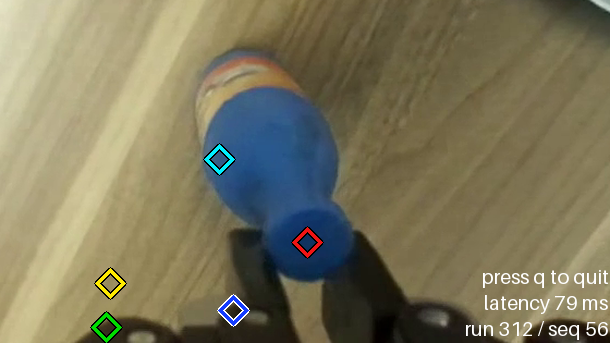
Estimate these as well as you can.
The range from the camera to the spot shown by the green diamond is 4.7 inches.
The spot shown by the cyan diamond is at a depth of 7.4 inches.
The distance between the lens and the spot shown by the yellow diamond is 10.6 inches.
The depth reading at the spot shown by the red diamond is 6.1 inches.
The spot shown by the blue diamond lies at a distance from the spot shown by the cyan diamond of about 2.5 inches.
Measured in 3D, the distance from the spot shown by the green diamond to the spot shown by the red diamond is 1.9 inches.
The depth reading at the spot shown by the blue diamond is 5.1 inches.
